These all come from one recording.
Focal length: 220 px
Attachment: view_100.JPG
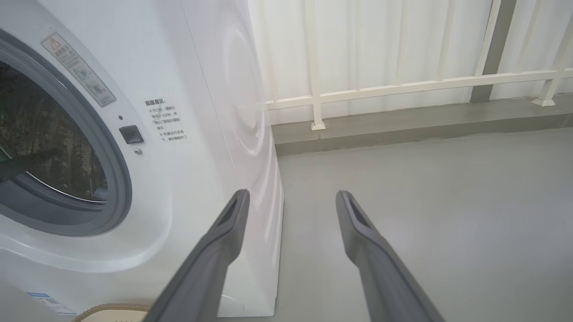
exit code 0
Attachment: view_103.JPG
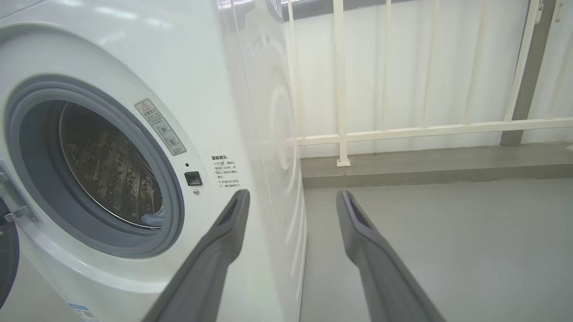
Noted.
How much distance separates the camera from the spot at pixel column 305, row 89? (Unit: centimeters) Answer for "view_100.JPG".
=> roughly 102.9 centimeters
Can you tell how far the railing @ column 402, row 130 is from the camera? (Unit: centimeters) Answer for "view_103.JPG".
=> roughly 99.1 centimeters
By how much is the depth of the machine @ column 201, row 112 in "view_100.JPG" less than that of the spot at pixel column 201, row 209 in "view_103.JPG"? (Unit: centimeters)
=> 10.1 centimeters
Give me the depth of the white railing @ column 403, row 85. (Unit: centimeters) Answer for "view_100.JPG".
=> roughly 96.6 centimeters
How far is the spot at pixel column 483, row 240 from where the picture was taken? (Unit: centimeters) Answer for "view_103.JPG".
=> roughly 67.3 centimeters
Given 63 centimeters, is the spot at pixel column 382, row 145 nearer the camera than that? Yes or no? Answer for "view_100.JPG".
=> no
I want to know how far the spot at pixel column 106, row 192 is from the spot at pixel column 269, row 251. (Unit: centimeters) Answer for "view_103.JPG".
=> roughly 45.5 centimeters
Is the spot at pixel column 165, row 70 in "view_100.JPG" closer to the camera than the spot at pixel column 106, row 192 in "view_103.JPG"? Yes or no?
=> yes
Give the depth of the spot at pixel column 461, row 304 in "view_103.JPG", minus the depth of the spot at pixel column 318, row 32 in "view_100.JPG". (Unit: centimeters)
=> -40.7 centimeters
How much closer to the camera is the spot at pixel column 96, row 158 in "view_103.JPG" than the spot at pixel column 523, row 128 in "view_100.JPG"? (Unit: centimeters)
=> 37.3 centimeters
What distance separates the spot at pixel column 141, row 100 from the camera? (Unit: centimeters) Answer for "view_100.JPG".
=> roughly 21.5 centimeters
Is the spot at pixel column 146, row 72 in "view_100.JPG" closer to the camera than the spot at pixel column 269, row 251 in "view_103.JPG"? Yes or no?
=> yes
